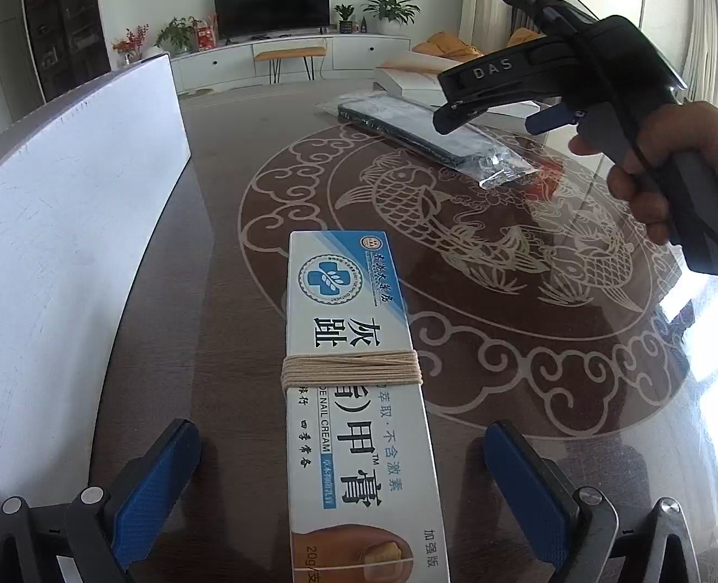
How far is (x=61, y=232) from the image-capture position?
96 mm

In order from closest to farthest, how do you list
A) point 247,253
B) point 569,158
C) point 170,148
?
point 247,253 < point 170,148 < point 569,158

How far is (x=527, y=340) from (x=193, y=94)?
9.432ft

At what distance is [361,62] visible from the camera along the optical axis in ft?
7.400

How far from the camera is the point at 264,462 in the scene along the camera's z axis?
104 millimetres

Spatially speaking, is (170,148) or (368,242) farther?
(170,148)

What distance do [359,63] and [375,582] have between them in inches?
114.75

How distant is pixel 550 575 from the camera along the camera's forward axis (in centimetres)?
7.4

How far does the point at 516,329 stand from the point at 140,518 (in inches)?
6.45

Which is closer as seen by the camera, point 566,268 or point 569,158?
point 566,268

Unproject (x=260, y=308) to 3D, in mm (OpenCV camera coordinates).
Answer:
(-45, 7, 150)

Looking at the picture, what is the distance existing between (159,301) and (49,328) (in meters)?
0.067

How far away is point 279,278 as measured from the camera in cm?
16.3

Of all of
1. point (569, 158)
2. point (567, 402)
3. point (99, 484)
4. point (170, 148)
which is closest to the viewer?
point (99, 484)

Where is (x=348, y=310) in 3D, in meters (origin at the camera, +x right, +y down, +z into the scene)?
(-0.004, 0.006, 0.118)

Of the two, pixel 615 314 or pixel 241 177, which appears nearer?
pixel 615 314

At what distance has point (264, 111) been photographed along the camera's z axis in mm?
344

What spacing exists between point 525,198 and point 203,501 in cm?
27.2

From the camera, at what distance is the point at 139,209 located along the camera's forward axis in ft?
0.554

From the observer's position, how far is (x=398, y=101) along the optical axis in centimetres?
32.8

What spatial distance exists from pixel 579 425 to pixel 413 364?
0.087 m

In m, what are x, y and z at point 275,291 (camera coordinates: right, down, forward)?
(-0.040, 0.000, 0.157)

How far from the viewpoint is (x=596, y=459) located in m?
0.105
